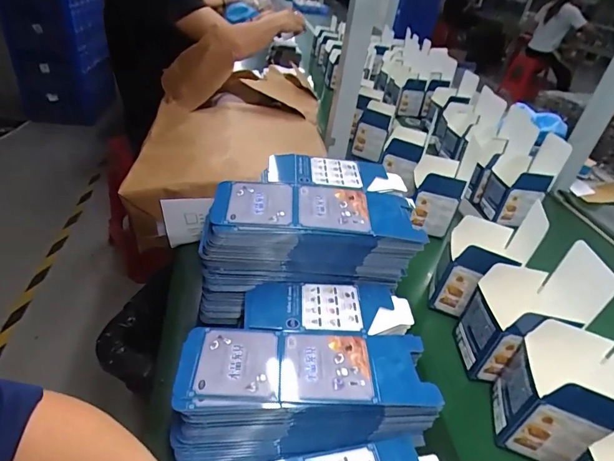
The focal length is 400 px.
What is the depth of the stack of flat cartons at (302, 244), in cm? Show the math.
Opposite edges: (202, 286), (428, 237)
True size ≈ 31.2 cm
Size in the image = √((428 − 202)² + (286 − 237)²) = 231 px
Distance = focal length × true size / size in the image = 400 × 31.2 / 231 = 54.0 cm
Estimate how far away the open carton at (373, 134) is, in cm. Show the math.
Opposite edges: (382, 102), (362, 158)
True size ≈ 15.0 cm
Size in the image = √((382 − 362)² + (158 − 102)²) = 59 px
Distance = focal length × true size / size in the image = 400 × 15.0 / 59 = 101.7 cm
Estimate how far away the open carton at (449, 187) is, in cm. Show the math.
Opposite edges: (473, 137), (429, 235)
True size ≈ 20.4 cm
Size in the image = √((473 − 429)² + (235 − 137)²) = 107 px
Distance = focal length × true size / size in the image = 400 × 20.4 / 107 = 76.3 cm
